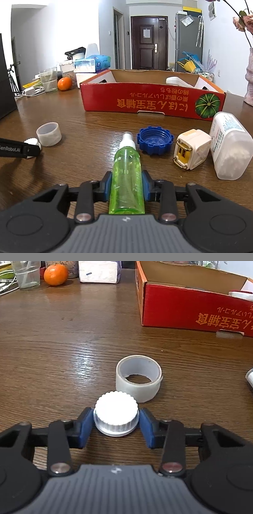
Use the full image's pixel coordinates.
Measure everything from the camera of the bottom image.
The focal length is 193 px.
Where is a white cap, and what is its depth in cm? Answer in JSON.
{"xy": [116, 416], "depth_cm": 15.0}
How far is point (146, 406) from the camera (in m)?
0.185
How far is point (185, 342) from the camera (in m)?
0.268
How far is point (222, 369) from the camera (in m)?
0.228
